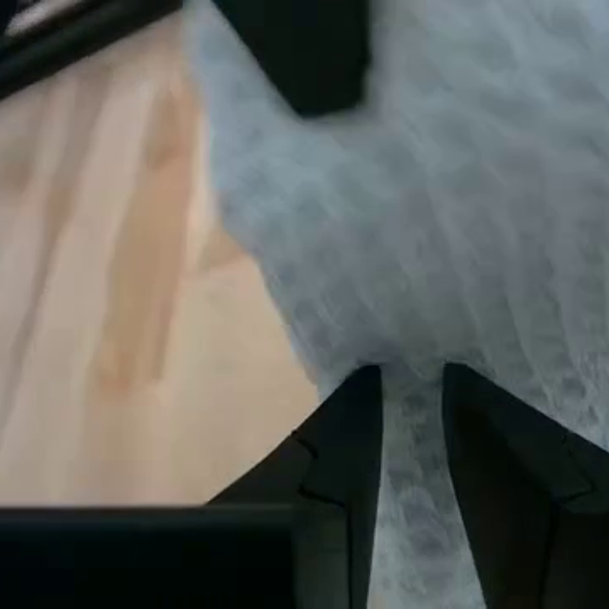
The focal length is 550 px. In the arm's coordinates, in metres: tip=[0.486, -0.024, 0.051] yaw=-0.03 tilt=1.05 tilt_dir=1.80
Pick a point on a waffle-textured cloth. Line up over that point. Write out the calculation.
Waffle-textured cloth: pixel (442, 220)
Going straight down, the gripper lands at: (421, 396)
Error right in the picture ≈ 0.014 m
Error up in the picture ≈ 0.018 m
Picture right, in the arm's axes = (cos(yaw), sin(yaw)) = (cos(-0.03), sin(-0.03)) = (1.000, -0.030)
Picture up, in the arm's axes = (-sin(yaw), cos(yaw)) = (0.030, 1.000)
Move = error right × picture right + error up × picture up = 0.014 × (1.000, -0.030) + 0.018 × (0.030, 1.000) = (0.015, 0.018) m
Target = tip + move = (0.486, -0.024) + (0.015, 0.018) = (0.501, -0.006) m
Length of the move = √(0.015² + 0.018²) = 0.023 m
Lined up to begin with (within 0.02 m)? 0.023 ≥ 0.02, so no
